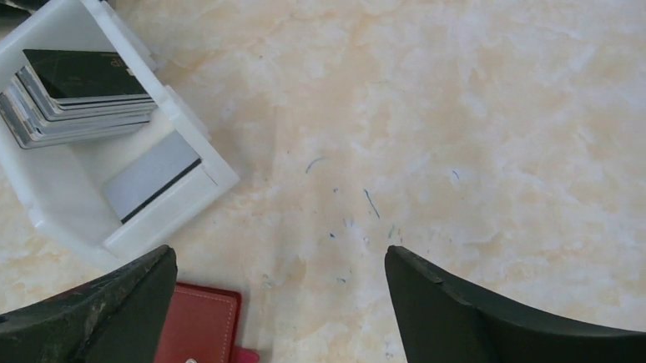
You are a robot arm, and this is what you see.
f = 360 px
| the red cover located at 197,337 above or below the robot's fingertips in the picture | below |
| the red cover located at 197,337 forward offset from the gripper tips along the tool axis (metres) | 0.01 |
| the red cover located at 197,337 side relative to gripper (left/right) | left |
